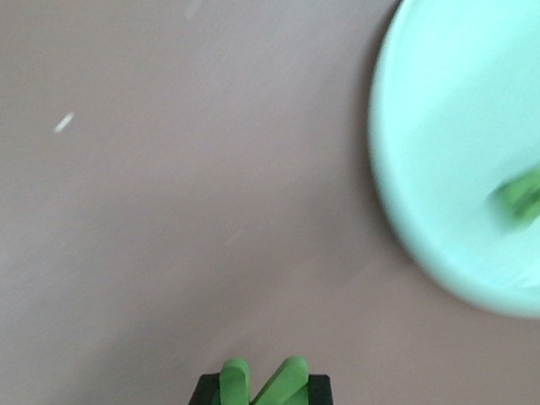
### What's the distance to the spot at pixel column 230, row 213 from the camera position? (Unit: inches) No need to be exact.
9 in.

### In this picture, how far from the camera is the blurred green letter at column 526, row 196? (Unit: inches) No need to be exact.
9 in.

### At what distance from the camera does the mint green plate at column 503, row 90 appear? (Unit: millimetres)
226 mm.

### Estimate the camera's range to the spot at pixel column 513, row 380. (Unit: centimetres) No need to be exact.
25 cm.

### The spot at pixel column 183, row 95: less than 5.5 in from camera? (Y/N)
N.

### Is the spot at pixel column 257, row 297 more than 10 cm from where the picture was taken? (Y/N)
Y.

